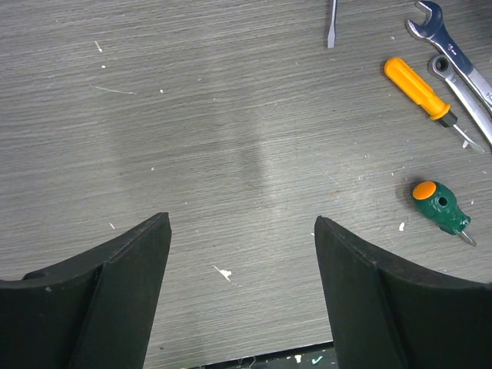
Suppose someone nudged the orange-handled screwdriver near (x=398, y=71) closer to the gripper. In the camera's view, would it shift right or left?
[A] left
[B] right
-> A
Going to the orange-handled screwdriver near (x=398, y=71) and then back again, does the gripper move leftward first, in the camera's view?
[A] no
[B] yes
-> A
If the stubby green-handled screwdriver near (x=434, y=200) were moved to the opposite side of the gripper, would it then be to the left of the gripper from the camera's view?
[A] yes
[B] no
-> A
Starting from the middle of the photo, should the arm slide right or left to avoid the stubby green-handled screwdriver near (x=434, y=200)?
[A] right
[B] left
-> B
